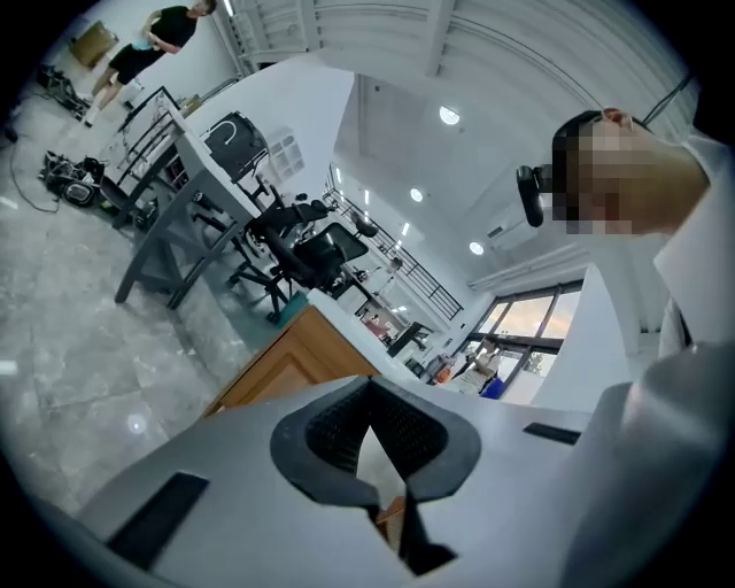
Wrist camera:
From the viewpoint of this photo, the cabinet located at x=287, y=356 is 33.9 centimeters away.
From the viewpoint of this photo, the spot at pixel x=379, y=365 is 33.9 centimeters away.
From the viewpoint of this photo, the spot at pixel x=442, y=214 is 610.2 centimeters away.
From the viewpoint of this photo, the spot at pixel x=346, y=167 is 795.3 centimeters away.
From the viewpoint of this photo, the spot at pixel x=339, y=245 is 121.1 centimeters away.
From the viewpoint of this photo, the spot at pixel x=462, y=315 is 645.2 centimeters away.
